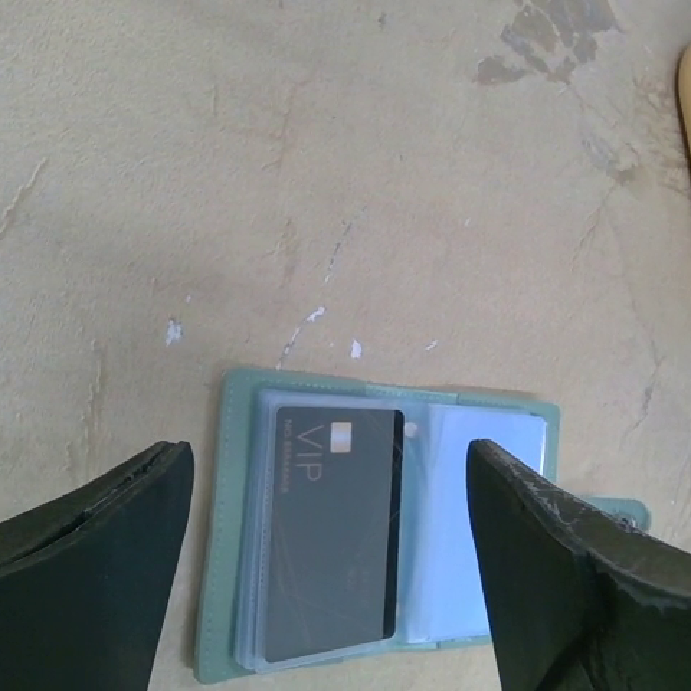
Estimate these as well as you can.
camera frame is x forward, y left, z up. where is the black credit card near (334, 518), in centimetres? Answer: (22.0, 0.9, -5.9)
